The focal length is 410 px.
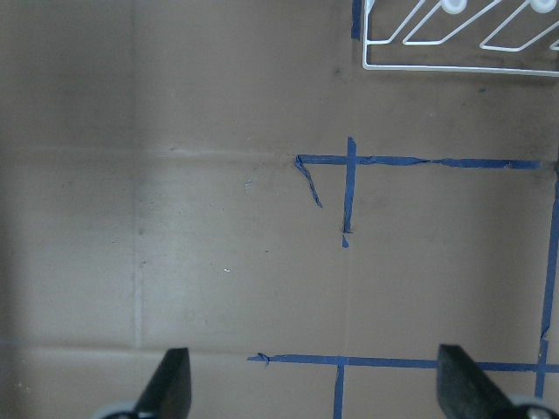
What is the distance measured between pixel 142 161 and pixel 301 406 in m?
0.352

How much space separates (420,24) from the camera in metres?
0.447

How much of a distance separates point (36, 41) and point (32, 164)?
0.466 ft

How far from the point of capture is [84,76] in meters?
0.468

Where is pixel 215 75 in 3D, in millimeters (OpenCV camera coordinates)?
(-75, -153, 464)

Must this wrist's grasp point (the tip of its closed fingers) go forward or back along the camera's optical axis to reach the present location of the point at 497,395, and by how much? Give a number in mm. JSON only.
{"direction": "back", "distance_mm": 49}

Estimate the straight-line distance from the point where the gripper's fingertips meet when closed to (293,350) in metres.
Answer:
0.350

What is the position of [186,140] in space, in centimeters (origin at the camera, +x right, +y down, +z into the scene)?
(-11.0, -8.1, 47.1)

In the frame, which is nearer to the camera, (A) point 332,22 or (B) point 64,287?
(A) point 332,22

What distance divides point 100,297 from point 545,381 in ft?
1.789

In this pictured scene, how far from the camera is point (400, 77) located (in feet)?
1.501

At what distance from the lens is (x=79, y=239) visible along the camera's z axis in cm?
48.6

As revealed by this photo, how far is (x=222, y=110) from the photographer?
0.467m

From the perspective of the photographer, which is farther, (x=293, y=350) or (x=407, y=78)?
(x=293, y=350)

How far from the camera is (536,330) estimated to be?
47.9 centimetres

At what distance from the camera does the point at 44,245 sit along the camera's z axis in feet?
1.602

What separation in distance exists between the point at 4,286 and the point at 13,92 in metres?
0.235

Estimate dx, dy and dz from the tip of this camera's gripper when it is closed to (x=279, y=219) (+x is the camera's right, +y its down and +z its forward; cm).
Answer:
(-1.4, -4.6, 31.7)

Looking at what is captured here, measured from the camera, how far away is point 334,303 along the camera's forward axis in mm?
484

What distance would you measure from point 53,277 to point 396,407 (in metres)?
0.445

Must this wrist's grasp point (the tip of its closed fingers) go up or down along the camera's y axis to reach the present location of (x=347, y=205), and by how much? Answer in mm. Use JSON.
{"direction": "up", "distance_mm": 62}

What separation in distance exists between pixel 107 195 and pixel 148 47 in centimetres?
17.7

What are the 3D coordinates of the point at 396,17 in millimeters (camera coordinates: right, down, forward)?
(128, -214, 450)

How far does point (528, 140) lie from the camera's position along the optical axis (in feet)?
1.507

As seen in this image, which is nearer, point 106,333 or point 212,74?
point 212,74
